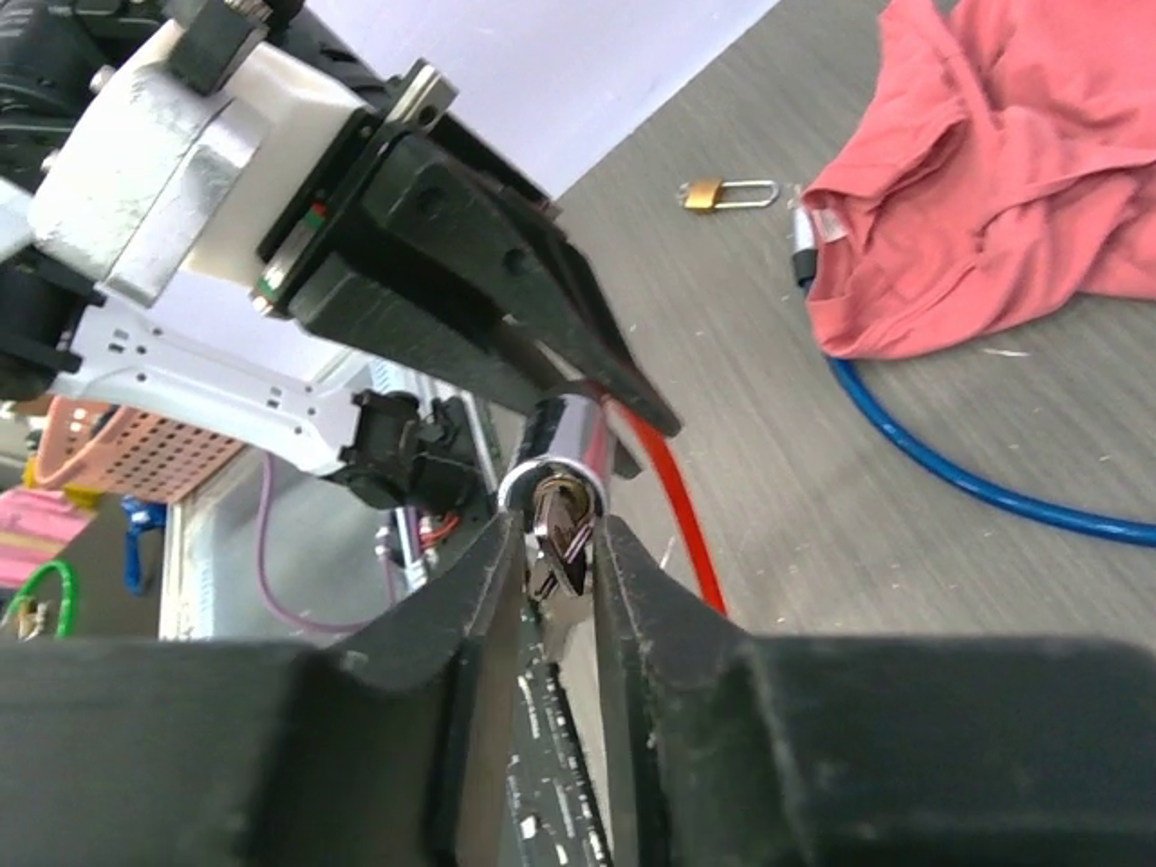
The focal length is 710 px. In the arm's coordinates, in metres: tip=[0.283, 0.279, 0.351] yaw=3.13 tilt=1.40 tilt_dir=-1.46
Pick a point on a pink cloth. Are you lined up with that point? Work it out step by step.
Pink cloth: at (988, 194)
Where the gripper would land, going straight down: (557, 526)
Error right in the picture ≈ 0.116 m
Error up in the picture ≈ 0.270 m
Picture right, in the arm's axes = (cos(yaw), sin(yaw)) = (cos(3.13), sin(3.13)) = (-1.000, 0.012)
Picture up, in the arm's axes = (-sin(yaw), cos(yaw)) = (-0.012, -1.000)
Move = error right × picture right + error up × picture up = 0.116 × (-1.000, 0.012) + 0.270 × (-0.012, -1.000) = (-0.119, -0.269) m
Goal = tip + move = (0.283, 0.279) + (-0.119, -0.269) = (0.164, 0.010) m
Distance to move = √((-0.119)² + (-0.269)²) = 0.294 m
Lined up (within 0.02 m)? 0.294 ≥ 0.02, so no
